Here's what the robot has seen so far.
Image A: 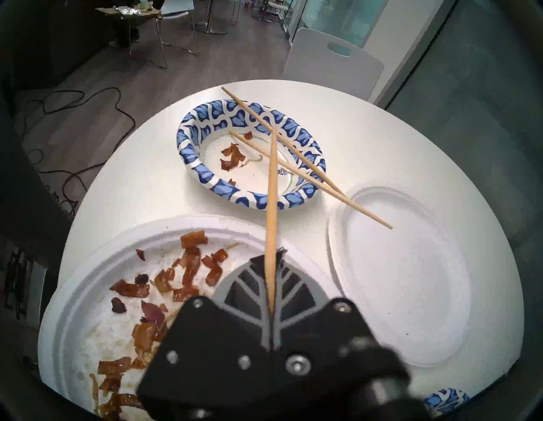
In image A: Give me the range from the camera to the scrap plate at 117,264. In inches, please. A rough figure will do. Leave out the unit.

6

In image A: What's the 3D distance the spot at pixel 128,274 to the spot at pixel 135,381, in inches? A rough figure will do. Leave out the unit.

3

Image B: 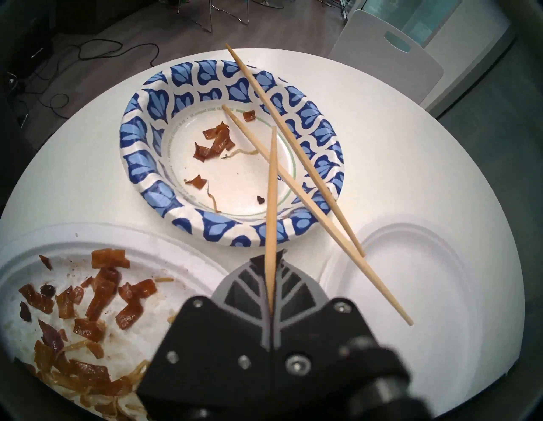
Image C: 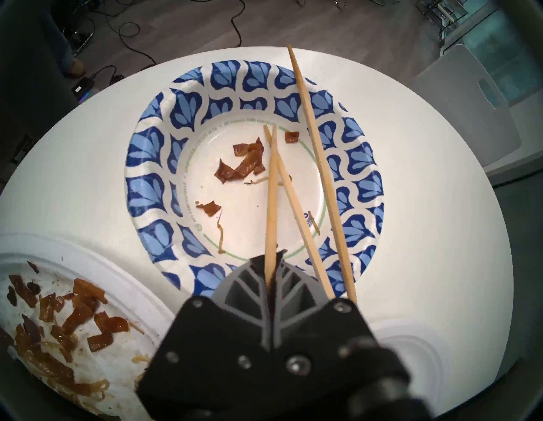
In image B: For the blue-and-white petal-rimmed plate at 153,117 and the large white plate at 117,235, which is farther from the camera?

blue-and-white petal-rimmed plate

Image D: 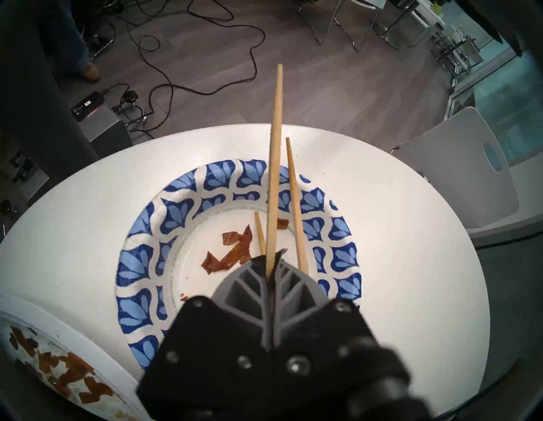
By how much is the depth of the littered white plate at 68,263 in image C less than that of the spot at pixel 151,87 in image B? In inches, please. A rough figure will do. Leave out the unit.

2

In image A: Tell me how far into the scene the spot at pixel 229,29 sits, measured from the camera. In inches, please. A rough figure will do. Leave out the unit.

117

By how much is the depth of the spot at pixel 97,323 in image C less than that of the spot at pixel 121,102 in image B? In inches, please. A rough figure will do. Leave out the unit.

3

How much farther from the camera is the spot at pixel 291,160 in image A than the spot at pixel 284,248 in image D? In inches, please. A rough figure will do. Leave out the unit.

4

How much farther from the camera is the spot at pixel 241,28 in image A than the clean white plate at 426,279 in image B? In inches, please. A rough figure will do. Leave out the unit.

115

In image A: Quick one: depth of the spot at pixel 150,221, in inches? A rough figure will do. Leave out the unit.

8

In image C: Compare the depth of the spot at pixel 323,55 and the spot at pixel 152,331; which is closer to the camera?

spot at pixel 152,331

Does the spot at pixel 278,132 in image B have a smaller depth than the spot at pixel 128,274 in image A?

no

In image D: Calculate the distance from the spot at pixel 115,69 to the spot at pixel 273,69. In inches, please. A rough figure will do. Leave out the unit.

39

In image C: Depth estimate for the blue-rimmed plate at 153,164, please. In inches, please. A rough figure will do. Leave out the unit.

4

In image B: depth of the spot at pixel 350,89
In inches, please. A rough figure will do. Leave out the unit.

13

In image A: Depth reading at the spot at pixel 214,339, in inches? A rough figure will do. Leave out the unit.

2

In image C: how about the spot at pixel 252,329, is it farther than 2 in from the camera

yes

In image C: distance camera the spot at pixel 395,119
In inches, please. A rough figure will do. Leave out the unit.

10

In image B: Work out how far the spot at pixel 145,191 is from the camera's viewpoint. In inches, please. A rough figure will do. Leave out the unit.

4

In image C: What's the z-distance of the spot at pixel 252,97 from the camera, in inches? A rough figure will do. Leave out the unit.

6

